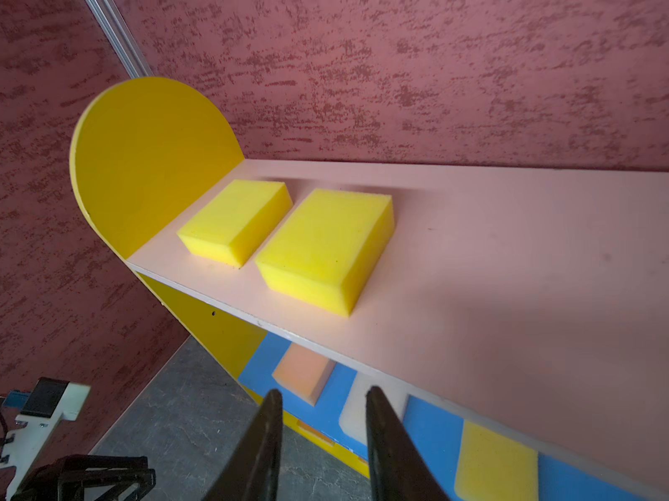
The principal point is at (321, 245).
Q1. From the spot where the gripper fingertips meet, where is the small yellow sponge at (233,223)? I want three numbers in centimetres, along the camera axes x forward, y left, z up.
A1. (15.3, 7.3, 6.7)

